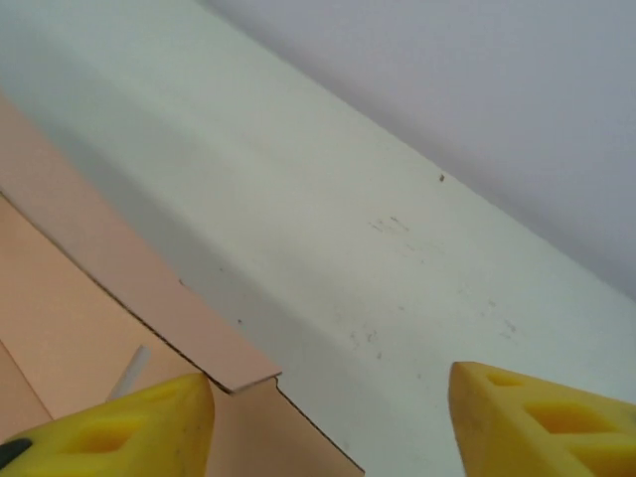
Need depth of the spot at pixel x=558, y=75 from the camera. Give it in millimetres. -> The spot at pixel x=558, y=75 sits about 346 millimetres away.
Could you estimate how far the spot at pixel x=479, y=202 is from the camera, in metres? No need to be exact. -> Approximately 0.46 metres.
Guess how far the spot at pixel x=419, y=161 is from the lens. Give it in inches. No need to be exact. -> Approximately 18 inches.
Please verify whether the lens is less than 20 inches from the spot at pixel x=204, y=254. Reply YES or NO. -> YES
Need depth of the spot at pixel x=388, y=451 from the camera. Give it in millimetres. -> 246 millimetres, roughly.
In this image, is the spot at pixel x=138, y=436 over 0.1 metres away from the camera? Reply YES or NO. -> NO
